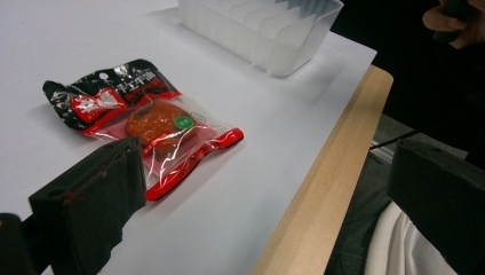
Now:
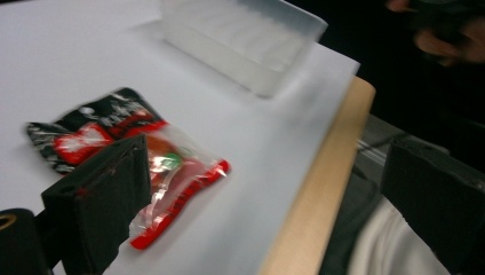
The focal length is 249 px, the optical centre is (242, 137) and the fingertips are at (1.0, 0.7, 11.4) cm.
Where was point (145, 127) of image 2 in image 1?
[158, 94]
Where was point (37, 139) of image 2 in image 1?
[54, 98]
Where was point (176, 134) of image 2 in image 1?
[189, 102]
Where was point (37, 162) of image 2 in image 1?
[53, 119]
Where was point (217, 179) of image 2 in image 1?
[229, 144]
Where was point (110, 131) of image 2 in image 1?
[123, 96]
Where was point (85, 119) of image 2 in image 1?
[100, 84]
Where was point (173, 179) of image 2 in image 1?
[184, 140]
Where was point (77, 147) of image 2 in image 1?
[92, 108]
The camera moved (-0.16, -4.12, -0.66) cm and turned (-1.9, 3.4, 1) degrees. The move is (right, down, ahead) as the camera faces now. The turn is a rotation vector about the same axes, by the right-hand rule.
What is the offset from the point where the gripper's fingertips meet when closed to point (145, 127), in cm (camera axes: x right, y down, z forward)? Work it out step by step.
In image 1: (158, 94)
Lens distortion: small
With the camera's turn undone = (158, 94) rotated by (1.9, -3.4, -1) degrees = (140, 86)
Parallax in y = 86 - 127 = -41 px
Pixels from centre = 86 - 137 = -51 px
Depth = (focal length * move down - pixels from centre * move ahead) / parallax = (249 * (-4.12) - (-51) * (-0.66)) / (-41) = (-1025.88 - 33.66) / (-41) = -1059.54 / (-41) = 25.8 cm
Right of the camera = (x - centre x) * depth / focal length = (145 - 242) * 25.8 / 249 = -10.1 cm
Down from the camera = (y - centre y) * depth / focal length = (127 - 137) * 25.8 / 249 = -1.0 cm
From the fingertips = (right, down, depth) - fingertips = (-10.1, -1.0, 25.8) - (1.0, 0.7, 11.4) = (-11.1, -1.7, 14.4) cm
Between the fingers? no
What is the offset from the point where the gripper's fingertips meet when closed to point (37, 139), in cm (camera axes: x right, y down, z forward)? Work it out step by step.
In image 1: (54, 98)
Lens distortion: small
With the camera's turn undone = (54, 98) rotated by (1.9, -3.4, -1) degrees = (28, 91)
Parallax in y = 91 - 139 = -48 px
Pixels from centre = 91 - 137 = -46 px
Depth = (focal length * move down - pixels from centre * move ahead) / parallax = (249 * (-4.12) - (-46) * (-0.66)) / (-48) = (-1025.88 - 30.36) / (-48) = -1056.24 / (-48) = 22.0 cm
Right of the camera ~ -18.4 cm
Down from the camera ~ 0.1 cm
From the fingertips = (right, down, depth) - fingertips = (-18.4, 0.1, 22.0) - (1.0, 0.7, 11.4) = (-19.4, -0.6, 10.6) cm
Between the fingers? no
